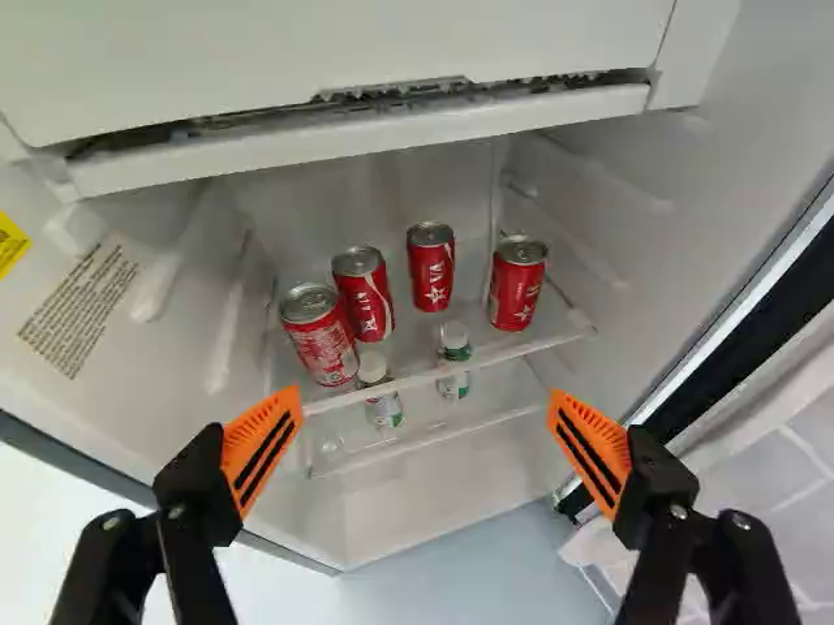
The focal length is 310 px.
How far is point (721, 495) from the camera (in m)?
0.233
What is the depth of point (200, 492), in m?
0.103
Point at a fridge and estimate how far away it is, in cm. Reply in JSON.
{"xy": [196, 152], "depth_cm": 15.1}
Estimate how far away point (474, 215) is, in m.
0.539
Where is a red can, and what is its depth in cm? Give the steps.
Position in the image: (430, 240)
Opposite edges: (430, 222), (430, 310)
Size in pixels = 310 - 222 = 88 px
True size ≈ 10.9 cm
Depth = focal length · true size / size in pixels = 310 · 10.9 / 88 = 38.4 cm
